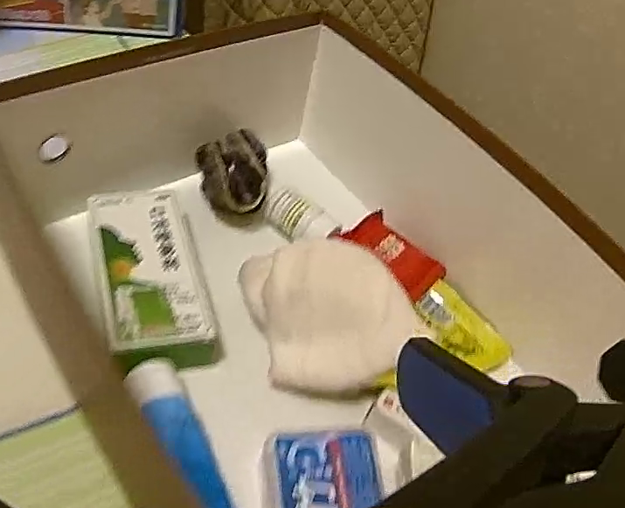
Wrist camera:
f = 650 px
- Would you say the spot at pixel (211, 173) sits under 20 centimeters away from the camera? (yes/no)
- no
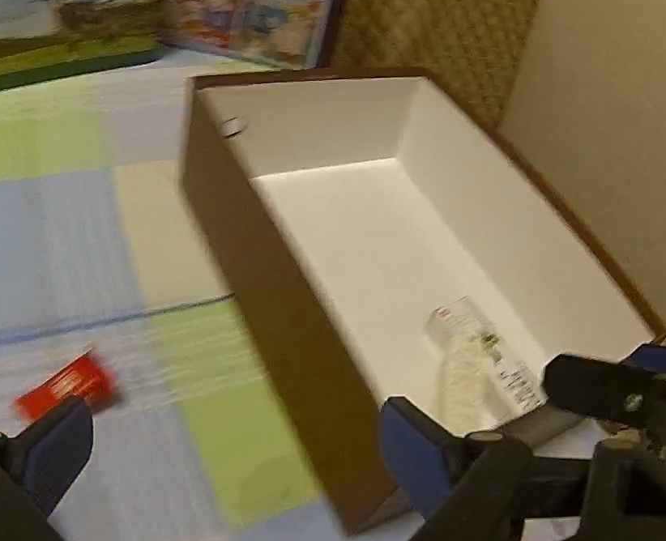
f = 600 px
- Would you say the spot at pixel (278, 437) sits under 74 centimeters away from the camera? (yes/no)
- yes
